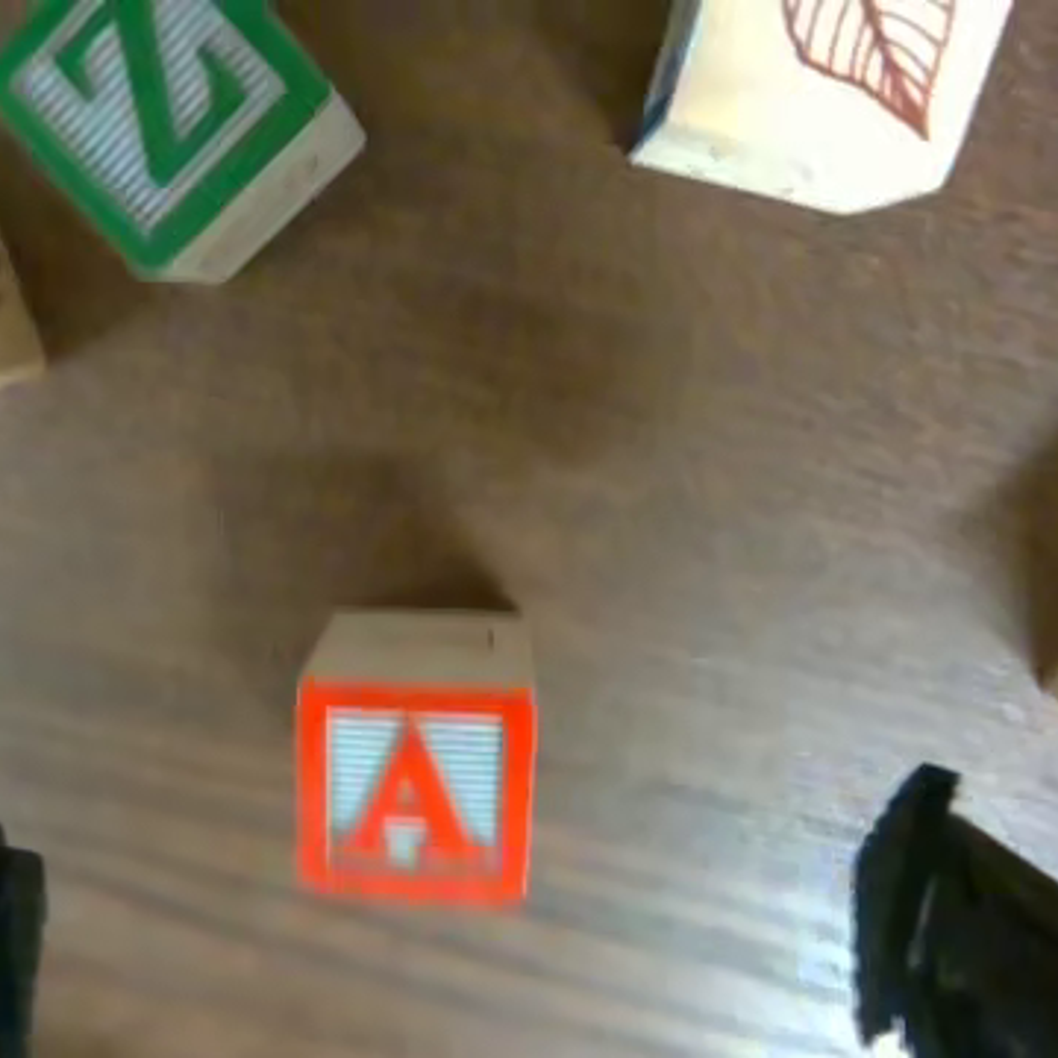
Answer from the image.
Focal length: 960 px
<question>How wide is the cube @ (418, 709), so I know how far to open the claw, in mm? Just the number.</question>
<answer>30</answer>
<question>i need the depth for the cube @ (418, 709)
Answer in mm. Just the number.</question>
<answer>119</answer>
